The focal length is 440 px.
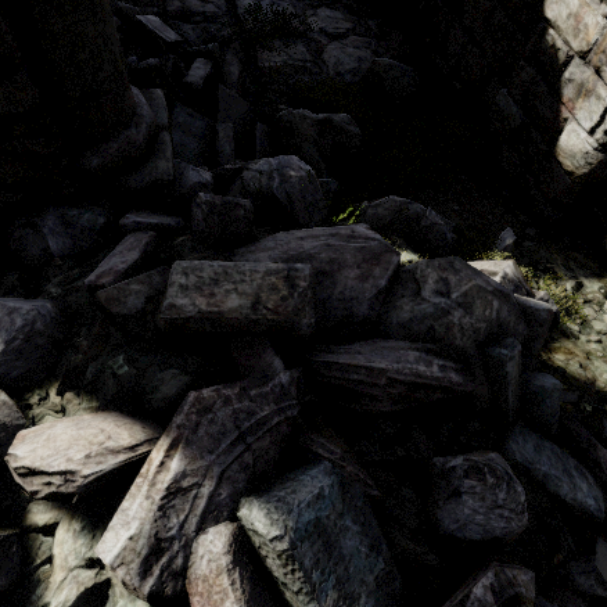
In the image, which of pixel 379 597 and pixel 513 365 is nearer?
pixel 379 597

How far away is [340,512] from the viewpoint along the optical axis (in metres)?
1.58

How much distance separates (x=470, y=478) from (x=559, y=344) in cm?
180

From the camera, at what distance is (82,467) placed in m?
1.53

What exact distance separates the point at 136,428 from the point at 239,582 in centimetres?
64

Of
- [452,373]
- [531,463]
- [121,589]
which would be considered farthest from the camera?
[531,463]

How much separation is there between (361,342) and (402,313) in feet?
1.03

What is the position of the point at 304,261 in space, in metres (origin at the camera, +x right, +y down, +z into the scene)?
(0.01, -0.22, 2.33)

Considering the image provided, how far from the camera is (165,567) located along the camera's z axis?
1.56 m

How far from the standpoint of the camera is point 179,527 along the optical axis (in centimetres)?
156

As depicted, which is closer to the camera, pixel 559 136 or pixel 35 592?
pixel 35 592

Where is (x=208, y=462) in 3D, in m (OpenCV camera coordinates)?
(-0.32, 0.55, 1.56)

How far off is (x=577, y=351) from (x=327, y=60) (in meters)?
5.03

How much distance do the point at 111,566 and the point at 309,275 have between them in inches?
51.7

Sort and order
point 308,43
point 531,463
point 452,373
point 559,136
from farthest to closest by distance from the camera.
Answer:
point 308,43
point 559,136
point 531,463
point 452,373

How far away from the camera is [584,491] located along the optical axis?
85.1 inches

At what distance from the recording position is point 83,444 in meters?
1.60

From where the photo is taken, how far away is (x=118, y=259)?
2.38m

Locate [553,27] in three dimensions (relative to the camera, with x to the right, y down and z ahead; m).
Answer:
(2.05, -2.26, 3.52)

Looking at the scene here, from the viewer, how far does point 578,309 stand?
3259 millimetres

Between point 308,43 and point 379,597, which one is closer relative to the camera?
point 379,597

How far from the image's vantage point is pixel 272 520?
1.45 m

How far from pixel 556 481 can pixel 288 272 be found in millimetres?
1700
